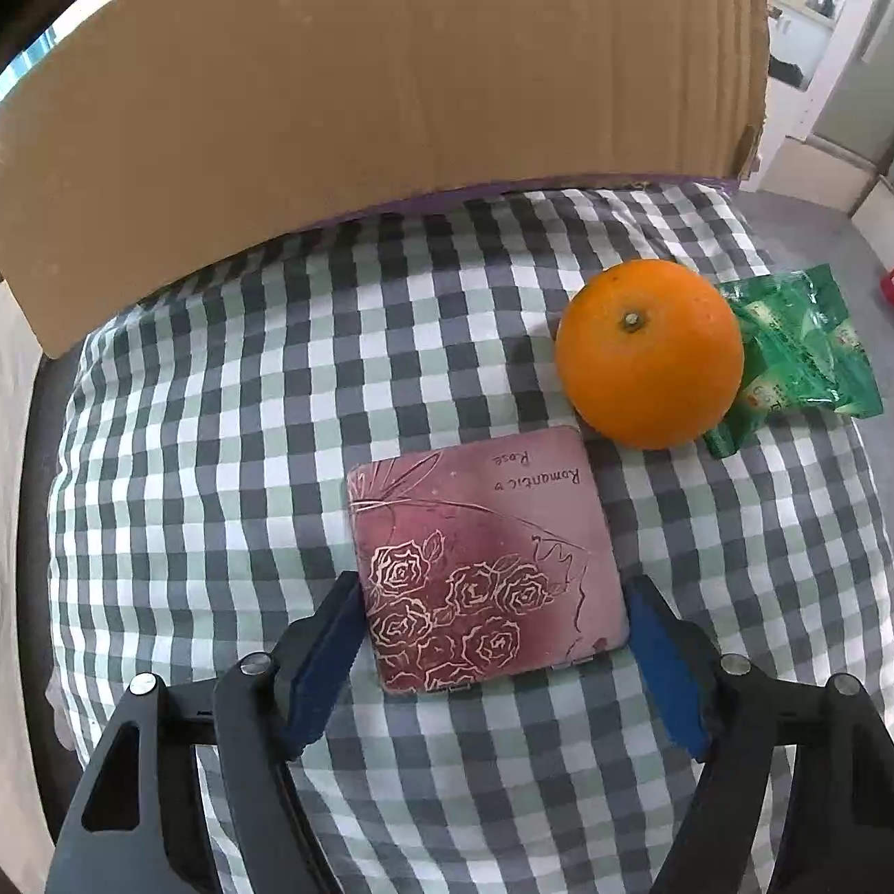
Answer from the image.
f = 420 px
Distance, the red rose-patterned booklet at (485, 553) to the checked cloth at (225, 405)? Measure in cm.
13.8 centimeters
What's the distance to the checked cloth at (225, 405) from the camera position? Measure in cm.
16.5 centimeters
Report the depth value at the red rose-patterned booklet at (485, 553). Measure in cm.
12.9 centimeters
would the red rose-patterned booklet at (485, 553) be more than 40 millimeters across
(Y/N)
Y
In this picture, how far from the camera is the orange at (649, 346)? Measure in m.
0.121 meters
